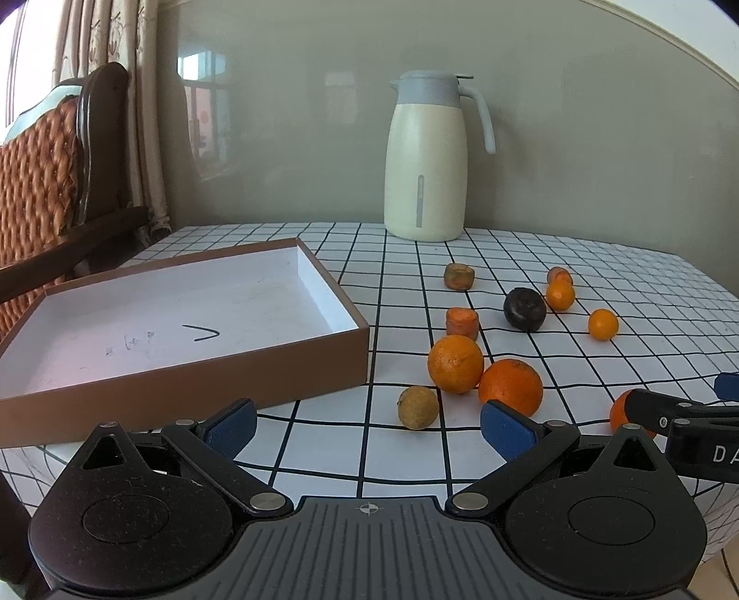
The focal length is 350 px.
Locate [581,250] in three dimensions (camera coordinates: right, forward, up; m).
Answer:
(0.377, 0.524, 0.122)

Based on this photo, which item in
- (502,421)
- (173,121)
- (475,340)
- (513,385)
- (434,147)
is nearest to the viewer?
(502,421)

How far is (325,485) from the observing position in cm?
16.5

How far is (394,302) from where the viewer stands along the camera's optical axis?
0.347m

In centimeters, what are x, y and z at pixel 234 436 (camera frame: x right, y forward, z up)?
(-4.8, 11.2, -4.2)

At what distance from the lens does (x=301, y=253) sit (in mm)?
364

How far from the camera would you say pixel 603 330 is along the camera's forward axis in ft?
0.894

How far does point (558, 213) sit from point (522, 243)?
0.158 meters

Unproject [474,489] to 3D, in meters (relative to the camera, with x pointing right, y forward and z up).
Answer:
(0.022, 0.064, -0.036)

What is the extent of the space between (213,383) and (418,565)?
6.96 inches

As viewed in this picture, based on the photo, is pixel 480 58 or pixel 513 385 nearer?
pixel 513 385

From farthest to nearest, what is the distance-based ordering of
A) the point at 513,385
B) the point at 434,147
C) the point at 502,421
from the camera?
1. the point at 434,147
2. the point at 513,385
3. the point at 502,421

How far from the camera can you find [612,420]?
0.177m

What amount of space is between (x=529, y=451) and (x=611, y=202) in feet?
2.416

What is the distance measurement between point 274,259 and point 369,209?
0.311 meters

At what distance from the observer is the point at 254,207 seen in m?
0.644

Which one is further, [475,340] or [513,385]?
[475,340]

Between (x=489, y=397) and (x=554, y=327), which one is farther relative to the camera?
(x=554, y=327)

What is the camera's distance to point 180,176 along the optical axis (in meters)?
0.616

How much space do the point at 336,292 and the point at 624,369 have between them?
0.262m

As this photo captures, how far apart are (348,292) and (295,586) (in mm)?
333

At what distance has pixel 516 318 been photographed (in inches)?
11.57

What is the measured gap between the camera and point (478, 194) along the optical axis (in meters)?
0.600
